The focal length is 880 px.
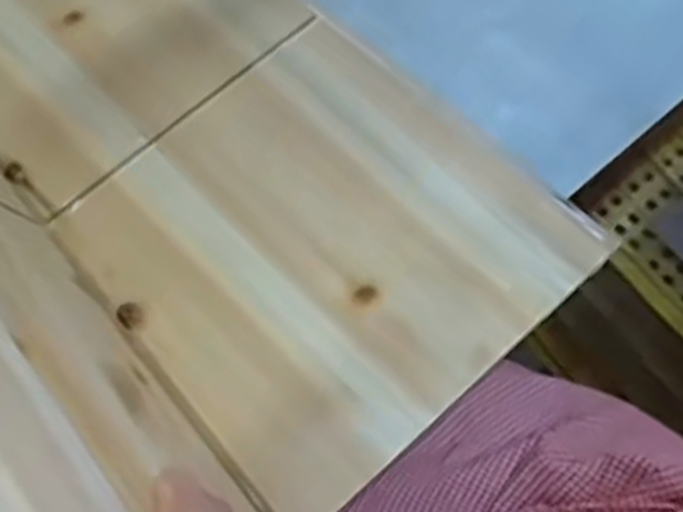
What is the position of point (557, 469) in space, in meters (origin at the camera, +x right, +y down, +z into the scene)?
(0.124, 0.123, 0.514)

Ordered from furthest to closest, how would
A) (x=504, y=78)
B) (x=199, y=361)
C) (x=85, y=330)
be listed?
(x=504, y=78)
(x=199, y=361)
(x=85, y=330)

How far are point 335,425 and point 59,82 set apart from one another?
23.2cm

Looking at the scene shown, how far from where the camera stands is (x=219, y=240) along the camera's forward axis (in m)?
0.436

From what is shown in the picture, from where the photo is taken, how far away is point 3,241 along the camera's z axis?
36.0cm

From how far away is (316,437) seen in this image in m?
0.401

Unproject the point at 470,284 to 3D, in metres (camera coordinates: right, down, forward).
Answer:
(0.063, 0.014, 0.435)

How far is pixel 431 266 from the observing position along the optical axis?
0.437 metres

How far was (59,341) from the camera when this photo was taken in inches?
12.75

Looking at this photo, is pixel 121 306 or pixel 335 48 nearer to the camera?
pixel 121 306

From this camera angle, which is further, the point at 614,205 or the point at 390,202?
the point at 614,205

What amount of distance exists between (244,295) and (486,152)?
0.491 feet

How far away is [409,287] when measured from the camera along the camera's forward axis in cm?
43.3

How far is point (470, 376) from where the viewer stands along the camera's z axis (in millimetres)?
418

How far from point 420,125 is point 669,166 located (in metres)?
0.565

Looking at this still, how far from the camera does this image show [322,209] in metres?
0.444

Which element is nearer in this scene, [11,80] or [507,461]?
[11,80]

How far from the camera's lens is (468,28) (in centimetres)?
54.0

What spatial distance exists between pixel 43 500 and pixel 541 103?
397 mm

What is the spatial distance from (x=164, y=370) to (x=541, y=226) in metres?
0.200

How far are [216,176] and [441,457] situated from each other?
0.782 feet

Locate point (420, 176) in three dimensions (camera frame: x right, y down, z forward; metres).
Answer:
(0.040, -0.041, 0.454)

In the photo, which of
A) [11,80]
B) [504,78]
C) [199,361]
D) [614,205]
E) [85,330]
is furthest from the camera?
[614,205]
